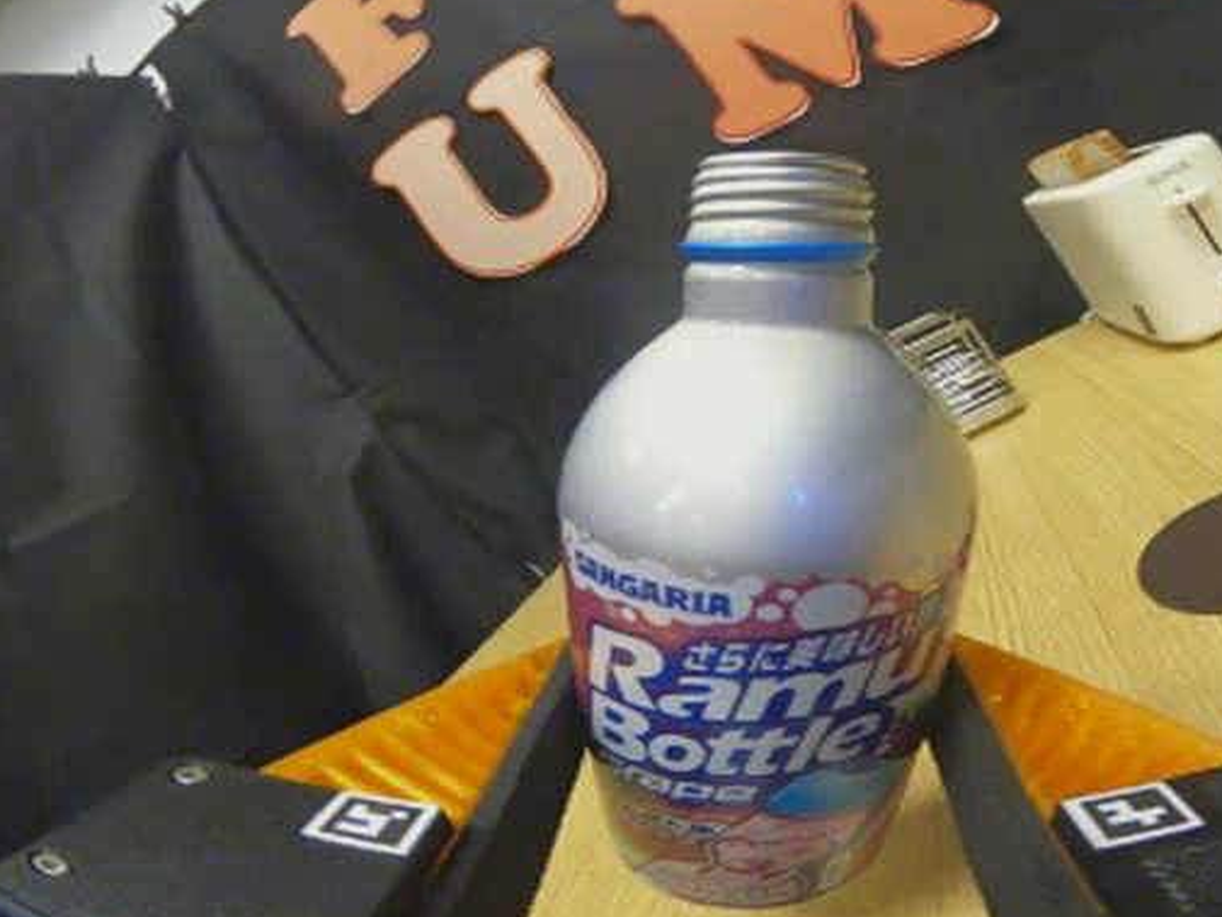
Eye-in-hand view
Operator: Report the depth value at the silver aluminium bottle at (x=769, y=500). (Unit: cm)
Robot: 10.2 centimeters.
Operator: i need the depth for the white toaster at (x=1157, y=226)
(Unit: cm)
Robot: 51.3 centimeters.
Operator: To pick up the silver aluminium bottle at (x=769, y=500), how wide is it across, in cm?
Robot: 6.0 centimeters.
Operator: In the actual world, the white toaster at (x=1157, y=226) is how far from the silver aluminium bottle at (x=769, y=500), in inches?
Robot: 20.9 inches.
